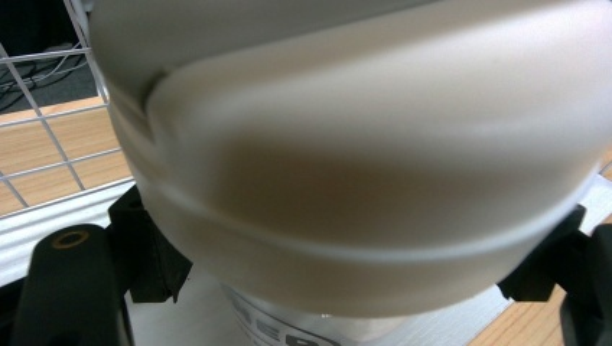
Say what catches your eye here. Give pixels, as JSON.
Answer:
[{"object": "bowl", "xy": [361, 179]}]

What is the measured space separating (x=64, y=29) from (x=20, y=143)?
1800 millimetres

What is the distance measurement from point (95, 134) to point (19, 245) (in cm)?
9.1

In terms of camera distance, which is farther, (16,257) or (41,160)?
(41,160)

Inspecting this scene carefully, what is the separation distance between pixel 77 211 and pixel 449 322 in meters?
0.18

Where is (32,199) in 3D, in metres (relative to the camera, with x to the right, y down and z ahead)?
(-0.142, 0.014, 0.162)

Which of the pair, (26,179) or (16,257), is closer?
(16,257)

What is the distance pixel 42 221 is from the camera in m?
0.14

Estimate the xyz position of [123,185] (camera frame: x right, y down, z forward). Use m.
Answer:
(-0.099, 0.007, 0.171)

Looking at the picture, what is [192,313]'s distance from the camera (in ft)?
0.39

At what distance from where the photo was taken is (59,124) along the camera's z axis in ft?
0.68

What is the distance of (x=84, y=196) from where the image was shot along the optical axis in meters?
0.16

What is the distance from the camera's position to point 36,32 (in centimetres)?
143.2

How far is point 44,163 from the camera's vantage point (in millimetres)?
183

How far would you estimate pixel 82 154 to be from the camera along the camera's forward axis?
0.624 ft

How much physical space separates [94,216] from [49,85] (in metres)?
1.65

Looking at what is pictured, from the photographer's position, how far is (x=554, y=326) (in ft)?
0.48

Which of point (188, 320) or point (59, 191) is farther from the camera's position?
point (59, 191)
